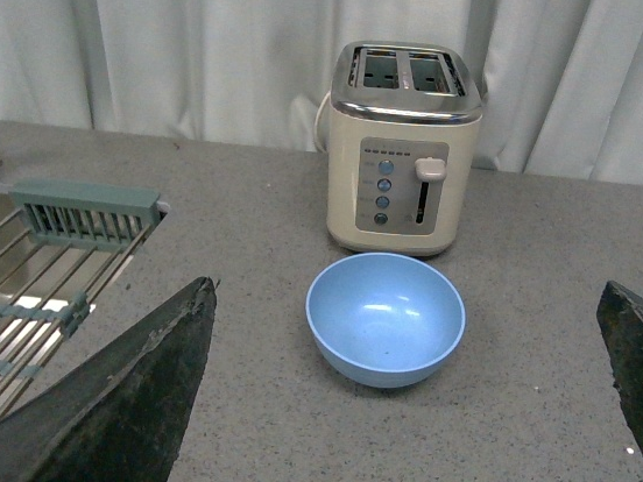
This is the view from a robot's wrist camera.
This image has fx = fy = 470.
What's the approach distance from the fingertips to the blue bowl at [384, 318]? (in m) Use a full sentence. Measured along the approach axis, the fingertips are short of the blue bowl at [384, 318] by 0.257 m.
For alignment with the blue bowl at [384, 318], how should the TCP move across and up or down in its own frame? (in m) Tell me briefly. Go 0.016 m right and 0.249 m down.
